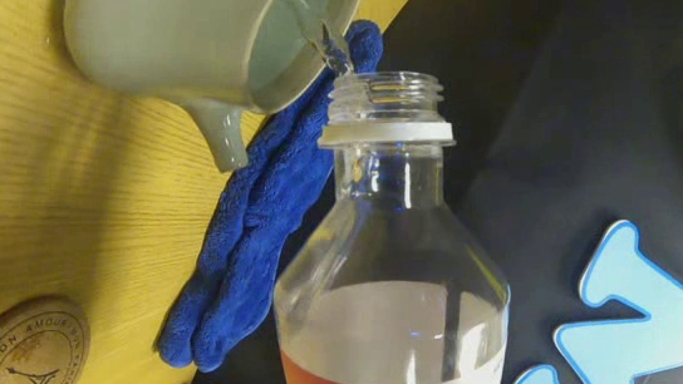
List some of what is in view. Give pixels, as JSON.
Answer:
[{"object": "clear plastic water bottle", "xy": [393, 329]}]

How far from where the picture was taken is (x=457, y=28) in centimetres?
44.9

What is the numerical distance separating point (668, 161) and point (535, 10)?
0.29m

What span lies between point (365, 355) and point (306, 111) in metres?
0.25

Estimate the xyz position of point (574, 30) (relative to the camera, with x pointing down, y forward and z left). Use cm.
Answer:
(-26.2, 43.1, -30.0)

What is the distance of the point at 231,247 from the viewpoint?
0.963 ft

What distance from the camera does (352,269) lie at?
8.1 cm

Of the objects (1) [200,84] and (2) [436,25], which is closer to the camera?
(1) [200,84]

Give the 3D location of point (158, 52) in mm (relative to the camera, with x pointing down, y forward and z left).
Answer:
(-42, 89, 48)

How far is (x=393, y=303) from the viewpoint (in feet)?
0.24

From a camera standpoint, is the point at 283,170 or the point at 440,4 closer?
the point at 283,170

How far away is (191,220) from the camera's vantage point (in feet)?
0.89

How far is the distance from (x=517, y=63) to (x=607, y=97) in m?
0.13

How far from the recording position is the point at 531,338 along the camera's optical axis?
0.41 m

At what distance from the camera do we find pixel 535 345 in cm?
40.6

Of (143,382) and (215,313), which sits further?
(143,382)

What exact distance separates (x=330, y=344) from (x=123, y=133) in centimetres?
14.6

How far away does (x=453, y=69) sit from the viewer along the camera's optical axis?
1.456 ft
